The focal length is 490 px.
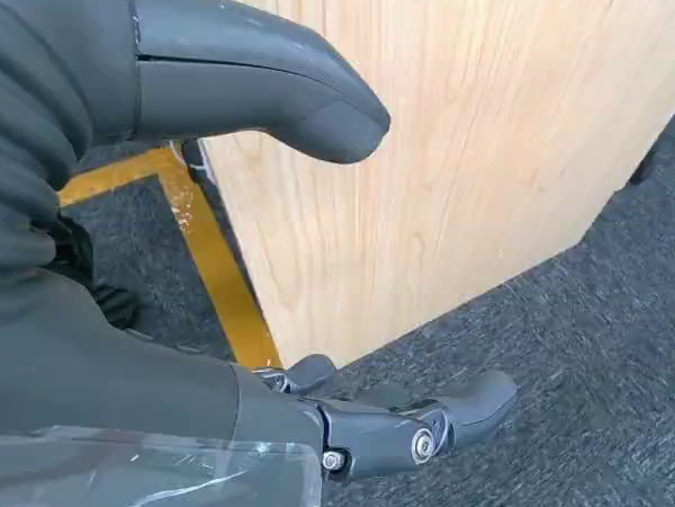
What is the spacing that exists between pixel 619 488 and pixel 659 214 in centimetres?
63.5

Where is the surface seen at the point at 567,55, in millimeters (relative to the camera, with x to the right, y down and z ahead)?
(228, -196, 461)

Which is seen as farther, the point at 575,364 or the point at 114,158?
the point at 114,158

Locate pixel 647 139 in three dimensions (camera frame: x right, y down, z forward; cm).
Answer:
(49.1, -18.2, 72.4)

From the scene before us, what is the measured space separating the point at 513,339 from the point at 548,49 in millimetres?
579

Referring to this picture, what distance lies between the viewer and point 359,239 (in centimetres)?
55.0

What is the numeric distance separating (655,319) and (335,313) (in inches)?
26.46

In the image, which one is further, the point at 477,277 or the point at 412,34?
the point at 477,277

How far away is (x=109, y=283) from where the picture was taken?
1.029 metres

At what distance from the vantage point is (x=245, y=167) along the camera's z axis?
38.4 cm

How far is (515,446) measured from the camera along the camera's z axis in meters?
0.773

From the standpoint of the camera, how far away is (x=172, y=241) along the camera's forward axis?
108.9 centimetres

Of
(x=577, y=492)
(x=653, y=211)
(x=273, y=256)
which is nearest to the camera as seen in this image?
(x=273, y=256)

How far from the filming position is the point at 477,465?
75.9 cm

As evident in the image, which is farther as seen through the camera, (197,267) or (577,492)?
(197,267)

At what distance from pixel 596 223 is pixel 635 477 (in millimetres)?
530

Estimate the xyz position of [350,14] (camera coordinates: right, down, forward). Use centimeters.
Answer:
(0.9, -15.6, 32.0)

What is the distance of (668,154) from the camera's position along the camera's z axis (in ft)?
3.795

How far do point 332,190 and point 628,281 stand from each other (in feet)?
2.586

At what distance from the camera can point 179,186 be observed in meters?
1.175

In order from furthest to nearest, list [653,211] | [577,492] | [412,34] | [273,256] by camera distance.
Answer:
[653,211] > [577,492] > [273,256] > [412,34]

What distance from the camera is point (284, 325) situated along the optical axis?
2.052 feet

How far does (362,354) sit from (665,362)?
1.877 ft
